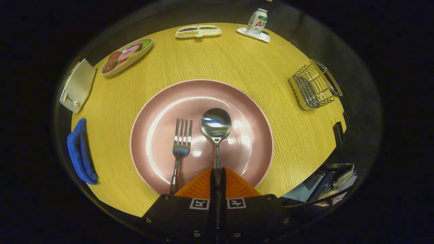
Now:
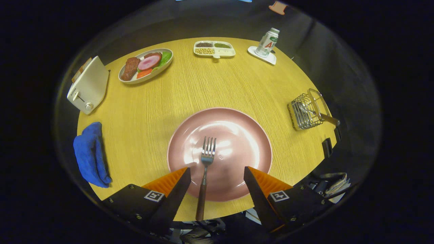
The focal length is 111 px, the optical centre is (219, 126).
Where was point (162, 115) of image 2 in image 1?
[134, 100]
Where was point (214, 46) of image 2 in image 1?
[198, 29]
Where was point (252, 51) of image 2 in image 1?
[241, 31]
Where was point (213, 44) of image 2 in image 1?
[197, 28]
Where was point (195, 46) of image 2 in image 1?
[178, 31]
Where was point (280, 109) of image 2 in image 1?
[280, 84]
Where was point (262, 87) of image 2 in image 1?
[255, 61]
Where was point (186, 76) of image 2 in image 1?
[164, 57]
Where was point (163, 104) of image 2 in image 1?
[136, 88]
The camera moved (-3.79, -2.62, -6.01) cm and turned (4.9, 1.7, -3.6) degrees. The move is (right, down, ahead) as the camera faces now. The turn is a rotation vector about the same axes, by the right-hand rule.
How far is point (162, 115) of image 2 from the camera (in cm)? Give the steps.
Same point in image 1: (134, 100)
Lens distortion: too large to triangulate
Depth ≈ 22.0 cm
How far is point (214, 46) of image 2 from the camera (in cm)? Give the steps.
Same point in image 1: (198, 29)
Lens distortion: too large to triangulate
Depth ≈ 33.2 cm
